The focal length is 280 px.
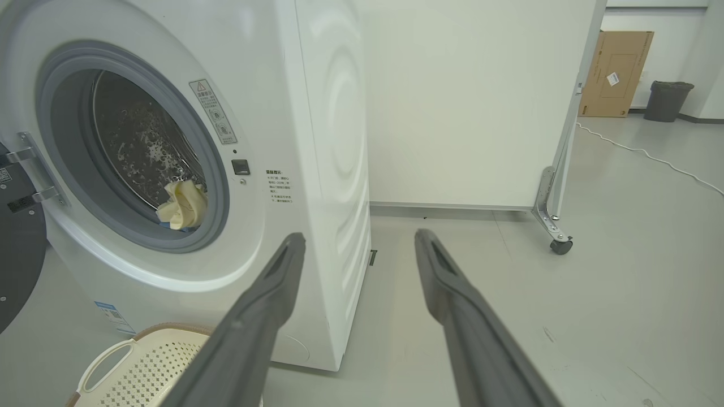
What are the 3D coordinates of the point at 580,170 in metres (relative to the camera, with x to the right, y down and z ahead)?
(1.128, -0.167, 1.413)

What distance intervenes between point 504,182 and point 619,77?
2.112m

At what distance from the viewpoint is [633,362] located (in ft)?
1.835

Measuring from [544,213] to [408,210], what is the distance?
489 mm

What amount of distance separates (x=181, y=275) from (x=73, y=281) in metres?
0.753

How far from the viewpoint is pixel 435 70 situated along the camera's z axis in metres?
0.831

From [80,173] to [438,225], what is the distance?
98.5cm

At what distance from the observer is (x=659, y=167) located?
1.411 meters

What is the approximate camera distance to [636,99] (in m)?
2.389

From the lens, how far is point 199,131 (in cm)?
36.1

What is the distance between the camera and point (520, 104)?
2.796 ft

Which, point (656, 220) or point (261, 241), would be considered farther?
point (656, 220)

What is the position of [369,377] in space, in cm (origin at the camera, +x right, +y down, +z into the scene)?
(1.9, 36.1, 57.7)

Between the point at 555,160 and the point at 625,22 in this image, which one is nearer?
the point at 555,160

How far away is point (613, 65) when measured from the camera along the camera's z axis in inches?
81.91

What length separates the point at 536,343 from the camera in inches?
24.42

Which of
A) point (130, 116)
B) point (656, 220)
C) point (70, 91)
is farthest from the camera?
point (656, 220)
